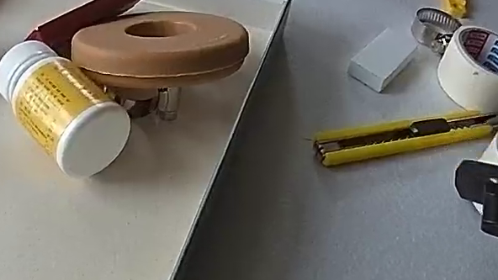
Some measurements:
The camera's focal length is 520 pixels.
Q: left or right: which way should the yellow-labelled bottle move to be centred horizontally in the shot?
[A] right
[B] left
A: [A] right
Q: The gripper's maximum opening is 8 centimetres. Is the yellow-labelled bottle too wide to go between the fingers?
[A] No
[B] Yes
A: [A] No
